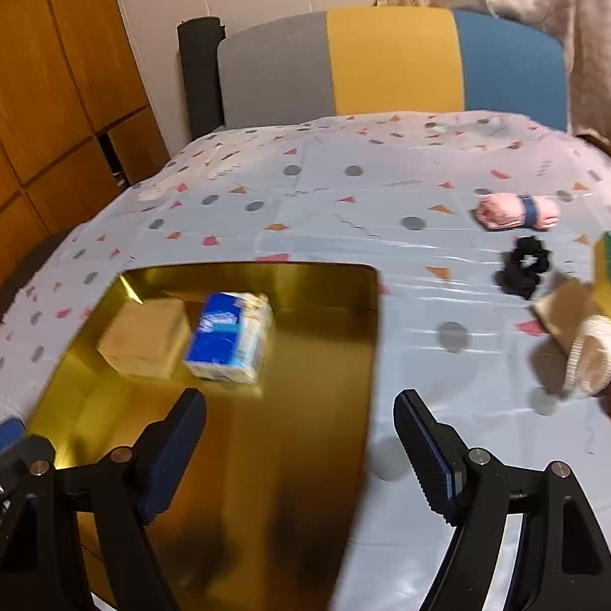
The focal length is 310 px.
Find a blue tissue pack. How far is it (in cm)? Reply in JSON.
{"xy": [232, 343], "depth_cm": 22.6}
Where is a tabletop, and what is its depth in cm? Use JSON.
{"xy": [402, 200], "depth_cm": 38.6}
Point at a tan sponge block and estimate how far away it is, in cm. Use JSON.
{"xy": [146, 338], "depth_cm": 23.1}
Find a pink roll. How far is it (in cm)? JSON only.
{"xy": [515, 212], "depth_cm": 28.9}
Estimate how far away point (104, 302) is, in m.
0.280
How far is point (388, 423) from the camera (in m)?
0.198
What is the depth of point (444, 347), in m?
0.229
